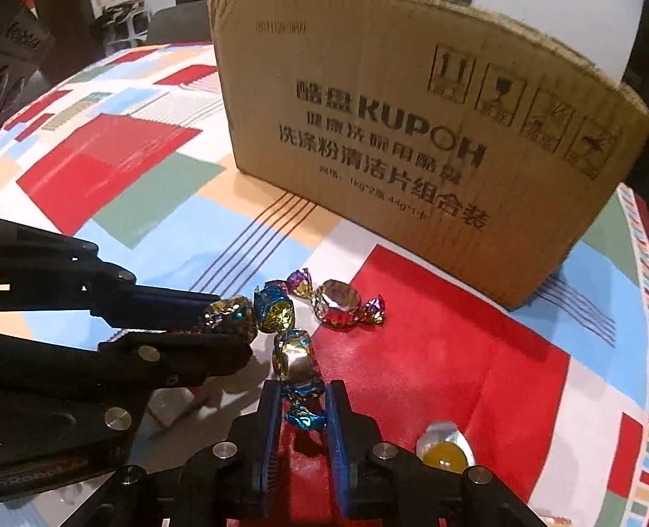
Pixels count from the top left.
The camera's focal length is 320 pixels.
**Question:** What's the straight distance from the surface at (161, 169) over to the surface at (369, 125)?
**Answer:** 202 mm.

**Question:** Would the surface at (369, 125) be more than 300 mm from the camera in this shot? Yes or no?
**Answer:** No.

**Question:** How far does the camera sit from the surface at (424, 52)?
**Answer:** 107 mm.

**Question:** How far back from the lens is the surface at (242, 264)?
**Answer:** 194 mm.

